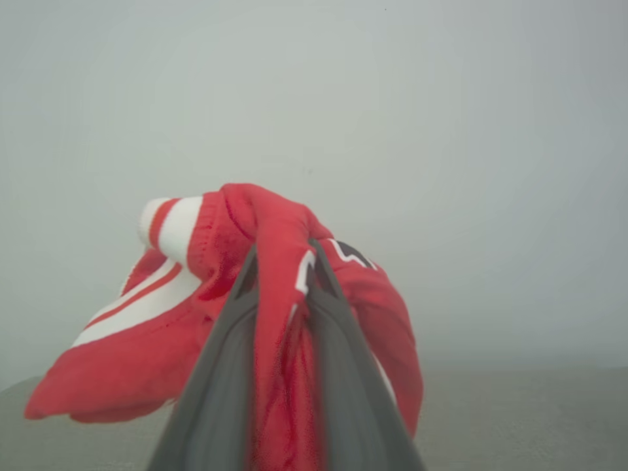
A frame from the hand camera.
[request] If I'm looking through this camera, how far away is the spot at (10,411)? [mm]
[reply] 351
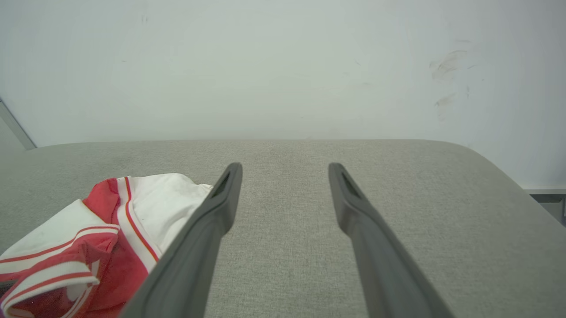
[request] If I'm looking through this camera, how far away is the spot at (124,38)? [mm]
[reply] 542
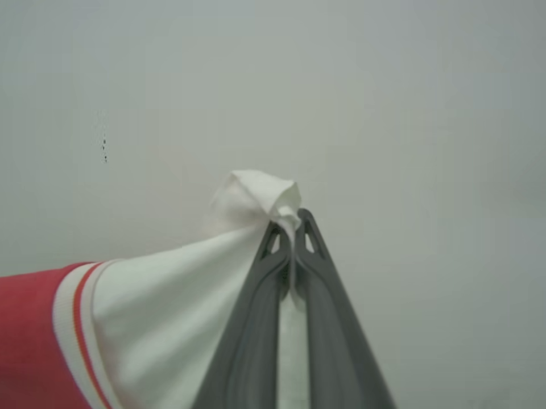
[request] If I'm looking through this camera, how far away is the spot at (361,176)? [mm]
[reply] 418
